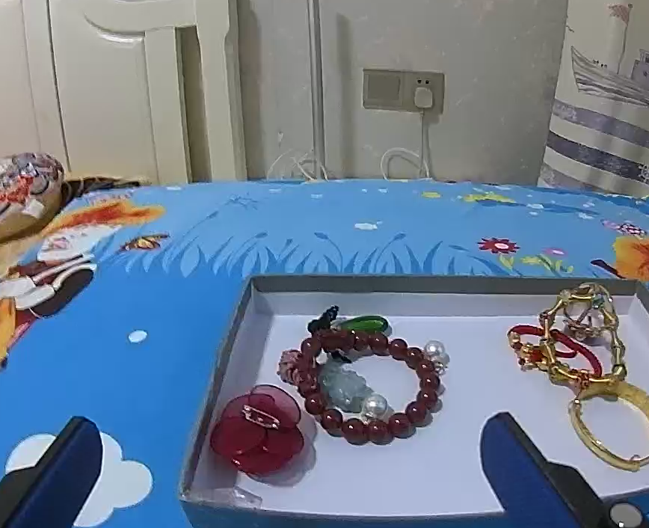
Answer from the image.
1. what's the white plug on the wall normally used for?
It connects an electrical device to mains power.
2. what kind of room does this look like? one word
Bedroom
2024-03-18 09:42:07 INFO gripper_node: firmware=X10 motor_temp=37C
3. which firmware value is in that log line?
The firmware value is X10.
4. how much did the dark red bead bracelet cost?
Can't tell from the photo.
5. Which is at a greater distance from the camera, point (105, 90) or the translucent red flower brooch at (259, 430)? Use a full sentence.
Seen from the camera, of point (105, 90) and the translucent red flower brooch at (259, 430) the further one is point (105, 90).
